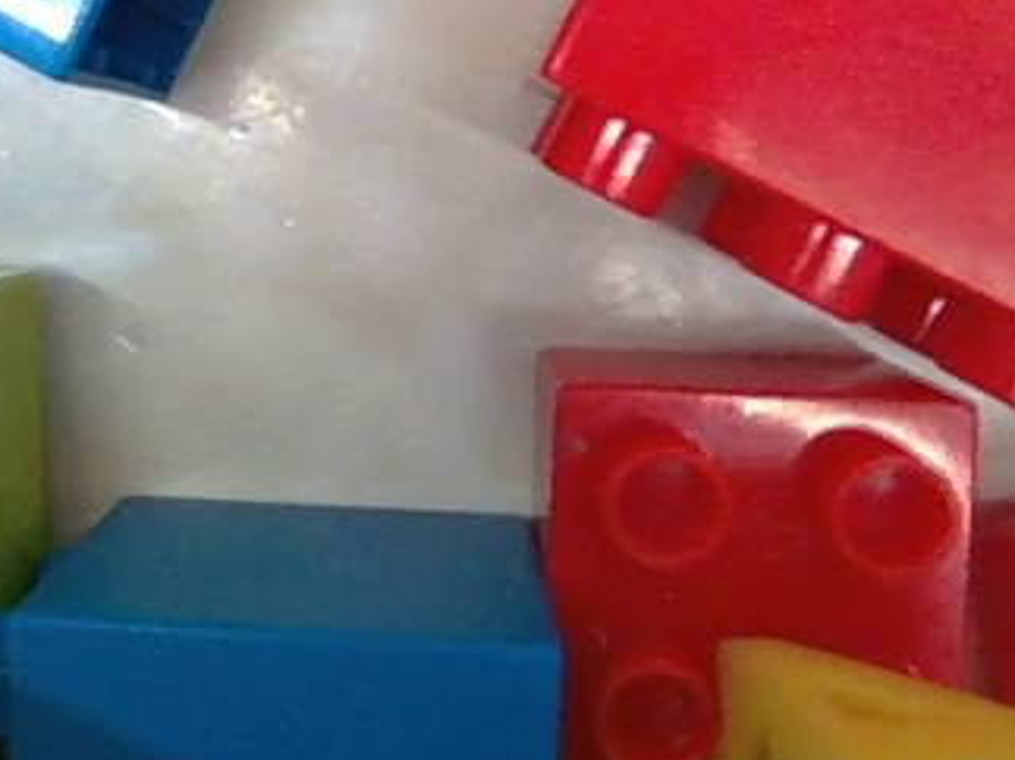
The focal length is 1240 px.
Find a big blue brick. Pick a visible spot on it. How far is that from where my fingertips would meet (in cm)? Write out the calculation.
Where the fingertips would meet: at (338, 706), depth ≈ 9.3 cm
Big blue brick: at (271, 714), depth ≈ 8.4 cm
Forward = object depth − fingertip depth = 8.4 − 9.3 = -0.9 cm
Right of the fingertips ≈ -0.5 cm
Down from the fingertips ≈ -0.3 cm
Total distance = √(forward² + right² + down²) = √((-0.9)² + (-0.5)² + (-0.3)²) = 1.1 cm
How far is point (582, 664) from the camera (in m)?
0.095
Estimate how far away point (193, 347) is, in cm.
11.5
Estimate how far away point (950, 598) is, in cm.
9.2
